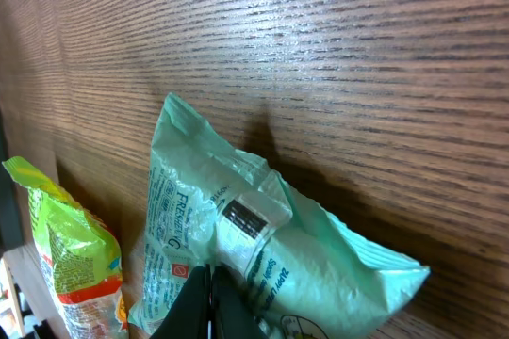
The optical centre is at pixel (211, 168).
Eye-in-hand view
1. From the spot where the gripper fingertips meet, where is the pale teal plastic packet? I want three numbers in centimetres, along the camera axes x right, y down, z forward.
[2.5, -1.0, -2.9]
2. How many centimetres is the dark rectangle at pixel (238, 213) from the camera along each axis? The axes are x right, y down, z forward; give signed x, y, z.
[0.7, 1.1, 7.5]
